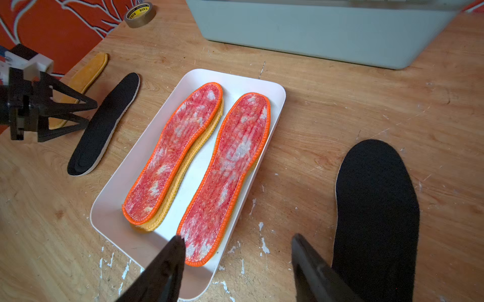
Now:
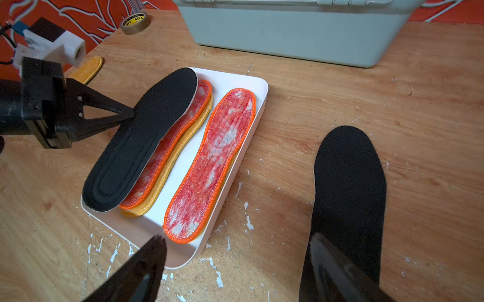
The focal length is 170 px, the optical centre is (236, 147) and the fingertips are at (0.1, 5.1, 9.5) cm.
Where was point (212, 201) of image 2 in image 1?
[225, 221]
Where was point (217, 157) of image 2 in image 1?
[229, 172]
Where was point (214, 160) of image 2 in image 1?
[227, 175]
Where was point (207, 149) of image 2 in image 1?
[219, 163]
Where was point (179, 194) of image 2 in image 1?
[190, 212]
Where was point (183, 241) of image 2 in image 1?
[195, 265]
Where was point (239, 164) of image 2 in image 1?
[253, 179]
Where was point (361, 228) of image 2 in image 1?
[390, 260]
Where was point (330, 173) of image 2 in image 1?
[354, 193]
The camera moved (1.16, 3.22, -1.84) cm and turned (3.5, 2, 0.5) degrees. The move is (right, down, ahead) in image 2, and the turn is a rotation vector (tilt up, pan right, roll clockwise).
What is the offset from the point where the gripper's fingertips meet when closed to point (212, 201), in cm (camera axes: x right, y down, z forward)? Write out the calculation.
Same point in image 1: (225, 221)
Lens distortion: small
Without the rotation = (225, 221) rotated by (-3.5, -2, -0.5) degrees = (219, 234)
Disparity in y = 234 − 201 = 33 px
Pixels from centre = 234 − 147 = 87 px
Depth = (focal length × move down − pixels from centre × move ahead) / disparity = (170 × 3.22 − 87 × (-1.84)) / 33 = (547.4 − (-160.08)) / 33 = 707.48 / 33 = 21.4 cm
Right of the camera ≈ -3.1 cm
Down from the camera ≈ 6.4 cm
Offset = (right, down, depth) − fingertips = (-3.1, 6.4, 21.4) − (0.1, 5.1, 9.5) = (-3.2, 1.3, 11.9) cm
Between the fingers? no
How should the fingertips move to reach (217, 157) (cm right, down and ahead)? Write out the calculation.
Same point in image 1: (229, 172)
Lens distortion: small
Without the rotation = (229, 172) rotated by (-3.5, -2, -0.5) degrees = (223, 183)
Disparity in y = 183 − 157 = 26 px
Pixels from centre = 183 − 147 = 36 px
Depth = (focal length × move down − pixels from centre × move ahead) / disparity = (170 × 3.22 − 36 × (-1.84)) / 26 = (547.4 − (-66.24)) / 26 = 613.64 / 26 = 23.6 cm
Right of the camera = (x − centre x) × depth / focal length = (217 − 236) × 23.6 / 170 = -2.6 cm
Down from the camera = (y − centre y) × depth / focal length = (157 − 147) × 23.6 / 170 = 1.4 cm
Offset = (right, down, depth) − fingertips = (-2.6, 1.4, 23.6) − (0.1, 5.1, 9.5) = (-2.7, -3.7, 14.1) cm
Between the fingers? no
